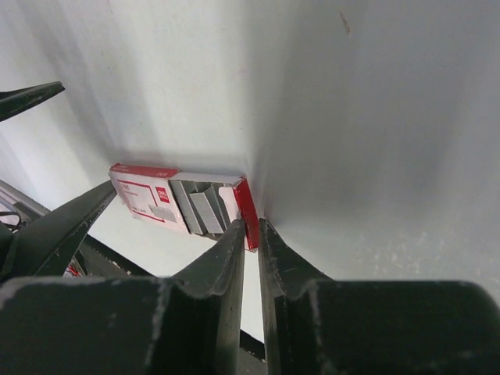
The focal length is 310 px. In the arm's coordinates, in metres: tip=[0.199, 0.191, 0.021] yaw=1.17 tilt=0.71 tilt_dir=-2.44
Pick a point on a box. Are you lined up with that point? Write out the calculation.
Box: pixel (186, 202)
Where the gripper would land if lowered straight down: (251, 223)
Gap right in the picture ≈ -0.042 m
Gap up in the picture ≈ -0.003 m
Picture right, in the arm's axes = (cos(yaw), sin(yaw)) = (cos(1.17), sin(1.17)) = (0.390, 0.921)
Picture up, in the arm's axes = (-sin(yaw), cos(yaw)) = (-0.921, 0.390)
Move = gap right × picture right + gap up × picture up = -0.042 × (0.390, 0.921) + (-0.003) × (-0.921, 0.390) = (-0.014, -0.040) m
New position = tip + move = (0.199, 0.191) + (-0.014, -0.040) = (0.185, 0.151) m
Length of the move = √((-0.014)² + (-0.040)²) = 0.042 m
Lined up (within 0.02 m)? 0.042 ≥ 0.02, so no
